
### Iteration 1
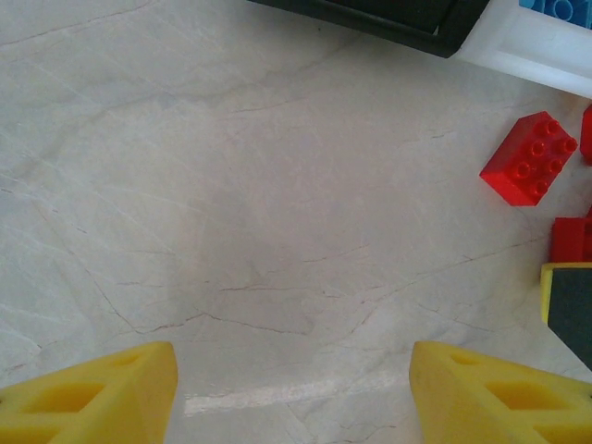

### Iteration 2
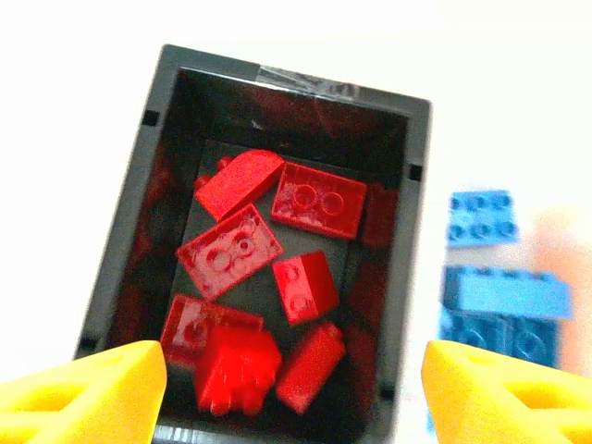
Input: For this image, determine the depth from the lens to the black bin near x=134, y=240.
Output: It's 5.7 inches away.
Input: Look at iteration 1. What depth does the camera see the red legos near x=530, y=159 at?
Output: 8.3 inches, roughly.
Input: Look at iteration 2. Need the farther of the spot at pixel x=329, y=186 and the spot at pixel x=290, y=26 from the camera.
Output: the spot at pixel x=290, y=26
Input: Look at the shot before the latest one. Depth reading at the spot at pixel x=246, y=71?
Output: Depth: 7.8 inches.
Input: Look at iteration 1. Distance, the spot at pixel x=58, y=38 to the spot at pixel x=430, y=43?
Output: 7.3 inches or so.
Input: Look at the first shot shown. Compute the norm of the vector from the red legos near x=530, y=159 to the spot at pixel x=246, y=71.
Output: Close to 6.8 inches.
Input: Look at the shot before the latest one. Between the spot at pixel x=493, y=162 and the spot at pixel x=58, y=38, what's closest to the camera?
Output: The spot at pixel x=58, y=38.
